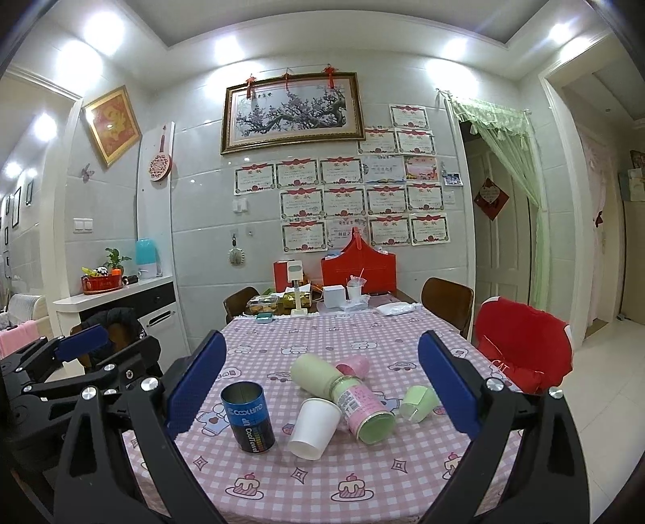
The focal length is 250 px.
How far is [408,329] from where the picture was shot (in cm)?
78.7

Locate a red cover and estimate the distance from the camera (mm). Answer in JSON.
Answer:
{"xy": [524, 346], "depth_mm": 547}

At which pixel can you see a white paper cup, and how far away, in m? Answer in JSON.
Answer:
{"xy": [315, 423], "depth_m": 0.319}

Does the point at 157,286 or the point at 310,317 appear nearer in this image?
the point at 310,317

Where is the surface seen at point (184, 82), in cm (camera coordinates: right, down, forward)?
(-115.5, -152.0, 144.5)

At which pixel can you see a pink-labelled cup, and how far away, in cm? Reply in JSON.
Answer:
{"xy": [365, 407], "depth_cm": 33.5}

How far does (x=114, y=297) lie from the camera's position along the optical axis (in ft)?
3.200

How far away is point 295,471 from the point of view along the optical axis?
269 mm

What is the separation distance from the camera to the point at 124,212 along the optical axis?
139.9cm

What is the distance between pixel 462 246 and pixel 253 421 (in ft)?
5.511

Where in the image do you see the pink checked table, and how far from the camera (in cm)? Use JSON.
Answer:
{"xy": [281, 472], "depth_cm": 26.6}

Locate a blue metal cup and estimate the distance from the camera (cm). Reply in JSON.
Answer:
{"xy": [248, 417], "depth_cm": 29.3}

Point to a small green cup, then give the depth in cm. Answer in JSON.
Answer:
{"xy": [419, 402], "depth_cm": 34.2}

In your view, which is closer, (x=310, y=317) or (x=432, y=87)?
(x=310, y=317)

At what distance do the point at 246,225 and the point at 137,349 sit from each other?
1.517 m

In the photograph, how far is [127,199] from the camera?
1.419 m

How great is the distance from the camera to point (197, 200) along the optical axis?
1.548 meters

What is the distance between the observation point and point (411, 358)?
59.7cm

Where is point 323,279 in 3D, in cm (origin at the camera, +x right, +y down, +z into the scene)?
(1.3, 10.6, 157.8)

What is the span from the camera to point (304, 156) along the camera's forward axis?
4.945 ft

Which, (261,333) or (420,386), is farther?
(261,333)

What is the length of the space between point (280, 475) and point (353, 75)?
2045 mm

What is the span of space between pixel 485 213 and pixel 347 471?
2562 millimetres
